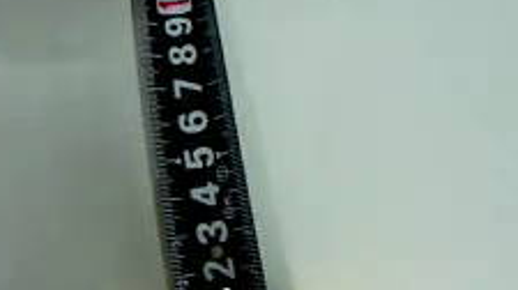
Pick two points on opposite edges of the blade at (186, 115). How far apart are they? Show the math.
Real size ≈ 2.1 cm
Opposite edges: (150, 120), (230, 110)
Size in the image = √((230 − 150)² + (120 − 110)²) = 81 px
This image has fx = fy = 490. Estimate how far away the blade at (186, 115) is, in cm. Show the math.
Depth = focal length × real size / size in the image = 490 × 2.1 / 81 = 12.7 cm
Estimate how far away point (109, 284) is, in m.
0.13
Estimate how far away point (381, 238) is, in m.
0.13
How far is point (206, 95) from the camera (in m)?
0.13
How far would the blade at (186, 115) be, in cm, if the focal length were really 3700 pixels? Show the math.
Depth = focal length × real size / size in the image = 3700 × 2.1 / 81 = 95.9 cm
